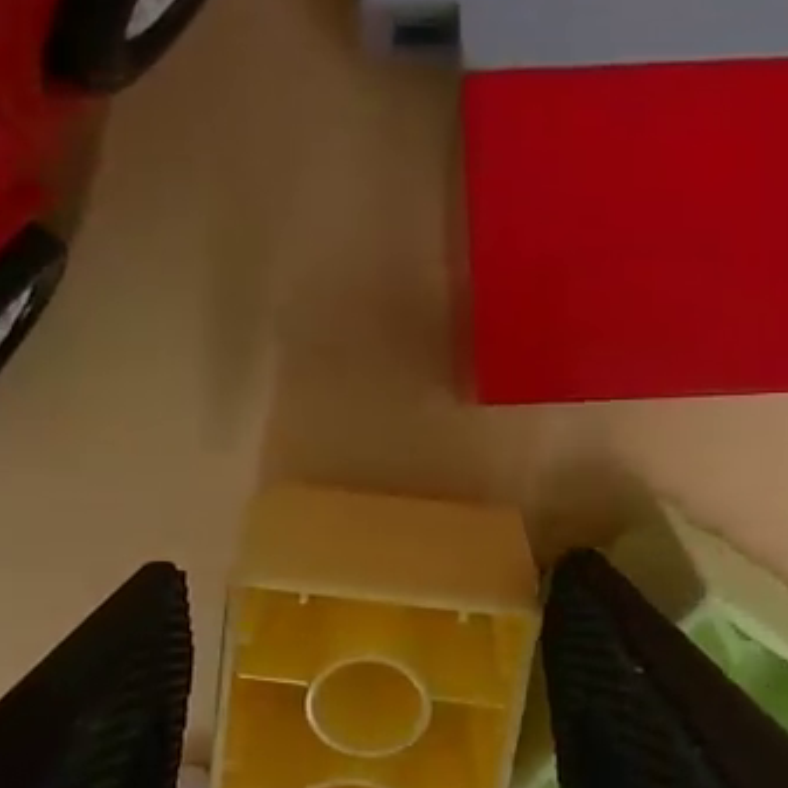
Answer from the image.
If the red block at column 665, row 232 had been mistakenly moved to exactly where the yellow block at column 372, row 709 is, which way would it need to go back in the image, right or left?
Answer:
right
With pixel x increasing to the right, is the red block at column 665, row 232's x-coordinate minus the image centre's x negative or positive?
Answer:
positive
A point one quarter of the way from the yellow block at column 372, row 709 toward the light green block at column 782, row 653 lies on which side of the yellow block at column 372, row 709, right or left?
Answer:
right
